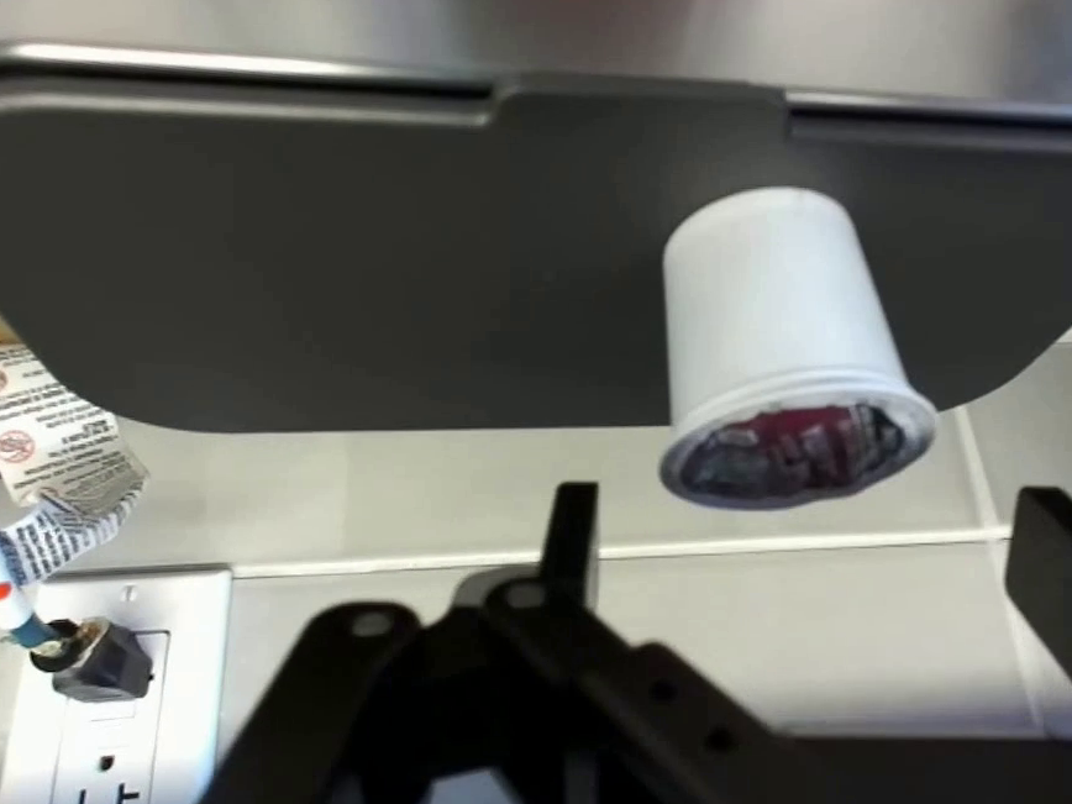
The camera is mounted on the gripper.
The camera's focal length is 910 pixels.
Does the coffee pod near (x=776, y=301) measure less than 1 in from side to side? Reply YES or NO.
NO
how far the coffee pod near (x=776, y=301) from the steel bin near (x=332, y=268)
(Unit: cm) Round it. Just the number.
8
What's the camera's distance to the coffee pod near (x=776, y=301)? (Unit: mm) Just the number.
148
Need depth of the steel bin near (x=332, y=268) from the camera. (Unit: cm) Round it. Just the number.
17
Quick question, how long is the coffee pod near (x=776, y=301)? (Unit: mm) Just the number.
58
